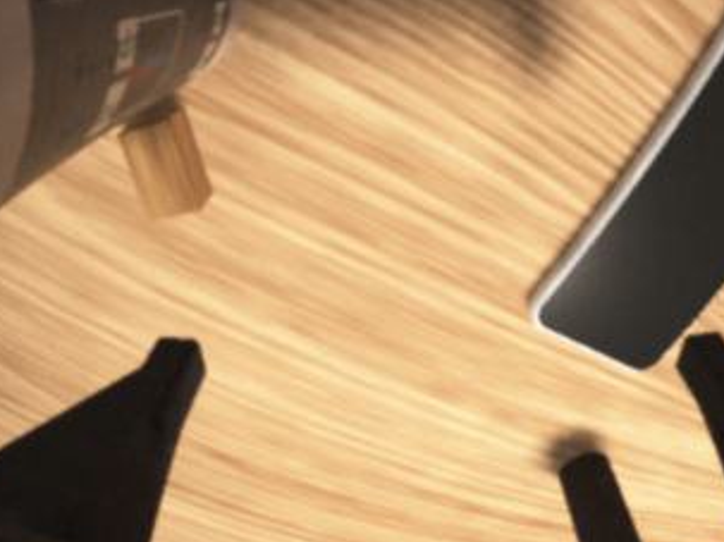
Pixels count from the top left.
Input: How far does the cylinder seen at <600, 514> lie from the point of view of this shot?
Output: 22 centimeters
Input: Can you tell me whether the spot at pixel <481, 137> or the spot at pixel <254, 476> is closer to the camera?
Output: the spot at pixel <481, 137>
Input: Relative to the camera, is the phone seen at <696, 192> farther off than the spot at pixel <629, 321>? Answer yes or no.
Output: no
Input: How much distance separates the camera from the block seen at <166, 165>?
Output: 16 centimeters
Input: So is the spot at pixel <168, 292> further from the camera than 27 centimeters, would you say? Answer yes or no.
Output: no
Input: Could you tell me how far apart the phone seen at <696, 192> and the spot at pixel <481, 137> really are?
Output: 9 centimeters
